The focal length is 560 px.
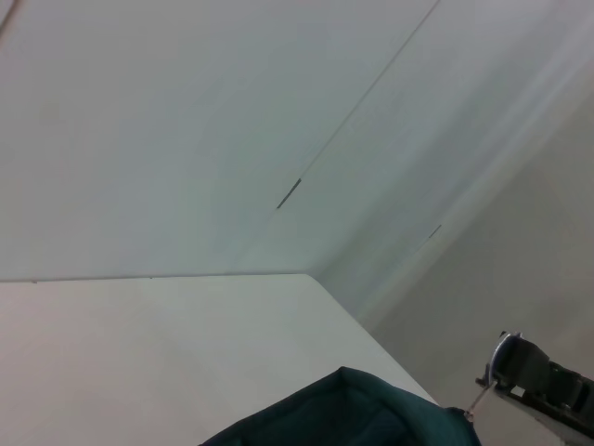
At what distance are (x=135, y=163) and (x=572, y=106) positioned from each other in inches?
51.98

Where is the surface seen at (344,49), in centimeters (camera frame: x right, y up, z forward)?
(4.7, 15.5, 50.0)

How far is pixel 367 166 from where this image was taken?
734mm

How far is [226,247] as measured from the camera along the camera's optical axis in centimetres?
61.6

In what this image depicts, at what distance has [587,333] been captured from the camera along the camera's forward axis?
1569 millimetres

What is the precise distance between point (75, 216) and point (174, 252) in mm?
145

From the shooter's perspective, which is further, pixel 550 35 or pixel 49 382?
pixel 550 35

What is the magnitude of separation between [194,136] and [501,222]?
1.350 m

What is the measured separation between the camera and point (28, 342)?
0.383 meters

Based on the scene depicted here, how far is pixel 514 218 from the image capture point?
159.7 cm

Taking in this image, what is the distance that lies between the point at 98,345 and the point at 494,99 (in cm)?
74.4

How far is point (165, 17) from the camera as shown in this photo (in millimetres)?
338

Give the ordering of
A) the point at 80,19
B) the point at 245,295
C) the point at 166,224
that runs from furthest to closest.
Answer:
the point at 245,295
the point at 166,224
the point at 80,19

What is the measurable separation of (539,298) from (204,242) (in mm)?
1303

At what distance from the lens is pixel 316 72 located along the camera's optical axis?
0.493 metres

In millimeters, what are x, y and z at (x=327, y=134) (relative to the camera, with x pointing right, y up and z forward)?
(38, 96, 591)

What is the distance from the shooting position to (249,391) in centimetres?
51.4

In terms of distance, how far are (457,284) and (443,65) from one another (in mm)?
1091

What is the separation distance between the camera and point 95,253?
45.9cm

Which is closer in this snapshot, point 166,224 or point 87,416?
point 87,416

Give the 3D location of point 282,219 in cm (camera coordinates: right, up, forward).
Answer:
(-1.0, 0.7, 66.6)

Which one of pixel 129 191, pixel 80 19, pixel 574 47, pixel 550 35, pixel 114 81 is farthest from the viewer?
pixel 574 47

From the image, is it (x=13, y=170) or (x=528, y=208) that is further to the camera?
(x=528, y=208)
